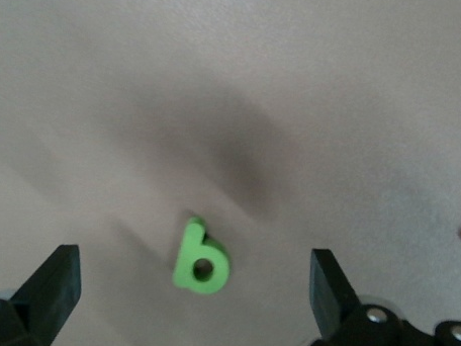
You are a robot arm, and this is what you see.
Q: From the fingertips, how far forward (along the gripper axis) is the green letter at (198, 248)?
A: 0.6 inches
